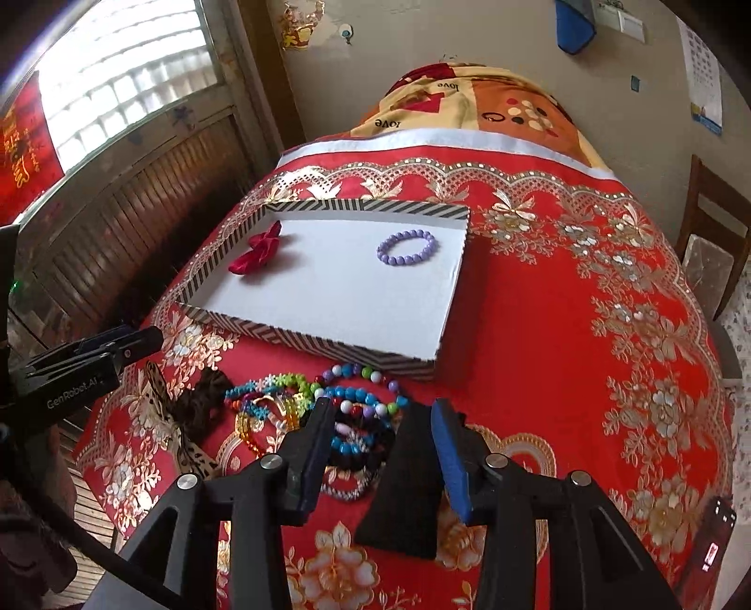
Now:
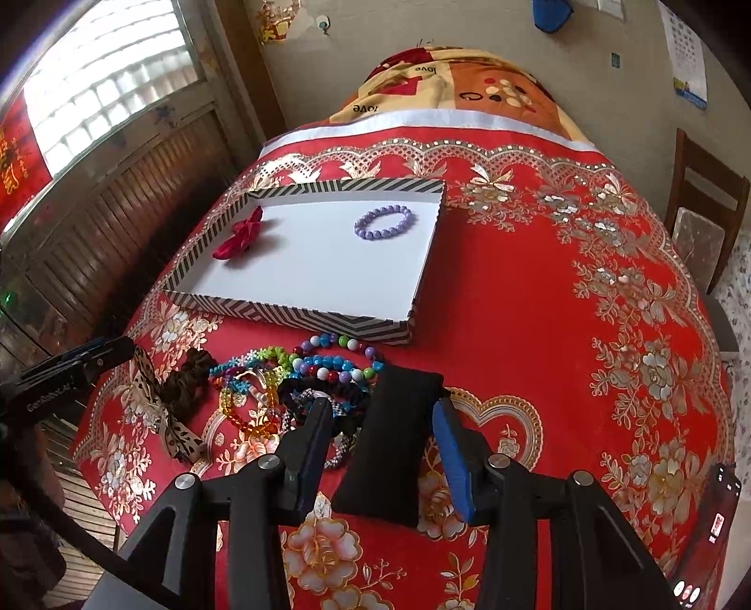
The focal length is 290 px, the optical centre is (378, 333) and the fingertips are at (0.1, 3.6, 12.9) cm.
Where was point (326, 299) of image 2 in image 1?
[351, 331]
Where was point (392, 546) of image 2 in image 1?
[409, 575]
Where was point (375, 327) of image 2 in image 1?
[401, 363]
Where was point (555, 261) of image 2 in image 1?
[574, 297]
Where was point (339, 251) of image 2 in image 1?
[360, 275]
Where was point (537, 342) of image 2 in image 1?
[555, 381]
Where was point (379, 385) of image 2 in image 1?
[402, 421]
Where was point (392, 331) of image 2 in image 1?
[419, 367]
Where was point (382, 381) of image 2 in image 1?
[405, 417]
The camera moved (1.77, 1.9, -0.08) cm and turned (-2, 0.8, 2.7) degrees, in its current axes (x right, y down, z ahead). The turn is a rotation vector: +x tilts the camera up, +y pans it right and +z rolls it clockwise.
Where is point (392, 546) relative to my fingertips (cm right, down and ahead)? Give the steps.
Match in image 1: (409, 575)
Lens distortion: too large to triangulate
Depth ≈ 15.6 cm
Right of the camera ≈ 1.0 cm
Down from the camera ≈ 14.3 cm
Offset = (right, down, depth) − fingertips = (1.0, 14.3, 15.6) − (0.1, 3.6, 12.9) = (0.9, 10.7, 2.7) cm
Is that point where the fingertips would close? no
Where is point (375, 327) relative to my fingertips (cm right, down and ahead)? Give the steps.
Match in image 1: (401, 363)
Lens distortion: small
With the camera's turn undone = (401, 363) rotated by (2, -0.8, -2.7) degrees = (398, 352)
Parallax in y = 352 − 327 = 25 px
Pixels from centre = 352 − 333 = 19 px
Depth = (focal length × move down − pixels from centre × move ahead) / parallax = (290 × 1.9 − 19 × (-0.08)) / 25 = (551 − (-1.52)) / 25 = 552.52 / 25 = 22.1 cm
Right of the camera = (x − centre x) × depth / focal length = (375 − 378) × 22.1 / 290 = -0.2 cm
Down from the camera = (y − centre y) × depth / focal length = (327 − 333) × 22.1 / 290 = -0.5 cm
Offset = (right, down, depth) − fingertips = (-0.2, -0.5, 22.1) − (0.1, 3.6, 12.9) = (-0.3, -4.1, 9.2) cm
Is that point where the fingertips would close? no
